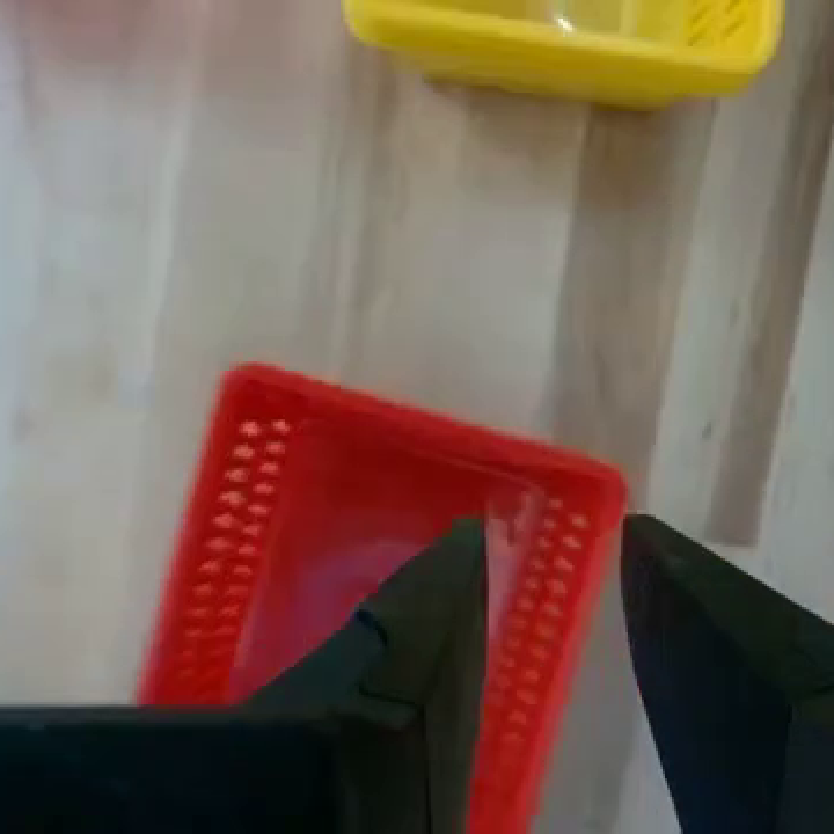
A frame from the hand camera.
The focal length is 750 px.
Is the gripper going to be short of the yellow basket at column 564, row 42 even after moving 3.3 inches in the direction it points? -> Yes
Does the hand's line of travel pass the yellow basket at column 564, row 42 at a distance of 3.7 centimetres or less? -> No
